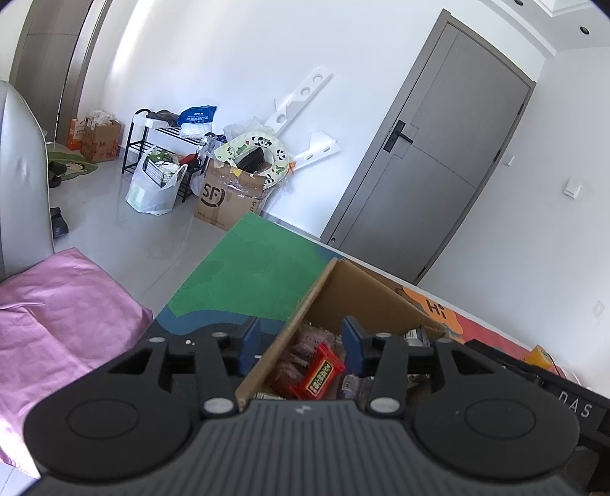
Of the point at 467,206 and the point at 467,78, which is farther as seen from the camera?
the point at 467,206

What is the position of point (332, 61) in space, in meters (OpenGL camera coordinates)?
(0.193, 1.231, -1.486)

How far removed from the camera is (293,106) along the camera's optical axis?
61.82 inches

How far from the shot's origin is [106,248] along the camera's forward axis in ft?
4.001

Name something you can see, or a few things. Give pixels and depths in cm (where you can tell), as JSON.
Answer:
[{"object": "black rack", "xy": [131, 146], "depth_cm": 176.4}, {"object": "grey door", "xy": [431, 164], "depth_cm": 171.4}, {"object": "pink cloth", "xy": [57, 317]}, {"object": "white bag", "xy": [153, 187], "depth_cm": 148.9}, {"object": "red bar", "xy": [318, 372], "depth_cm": 23.0}, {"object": "SF carton", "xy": [229, 198], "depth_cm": 166.4}]

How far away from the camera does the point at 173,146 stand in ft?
5.781

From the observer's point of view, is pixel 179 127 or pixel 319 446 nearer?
pixel 319 446

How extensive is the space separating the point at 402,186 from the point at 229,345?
192.5 cm

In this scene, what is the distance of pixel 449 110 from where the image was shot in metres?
1.517

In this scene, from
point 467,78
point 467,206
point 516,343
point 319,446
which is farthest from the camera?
point 467,206

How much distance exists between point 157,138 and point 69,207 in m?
0.849

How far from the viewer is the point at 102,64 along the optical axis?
4.950 ft

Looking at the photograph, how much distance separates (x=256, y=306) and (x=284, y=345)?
6.64 inches

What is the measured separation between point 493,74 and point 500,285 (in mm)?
1441

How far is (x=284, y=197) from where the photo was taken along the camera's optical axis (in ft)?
6.414

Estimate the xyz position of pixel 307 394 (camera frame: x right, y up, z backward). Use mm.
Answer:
(4, -111, -211)

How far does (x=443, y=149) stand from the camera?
1.652 metres

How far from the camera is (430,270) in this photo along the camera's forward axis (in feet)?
6.665
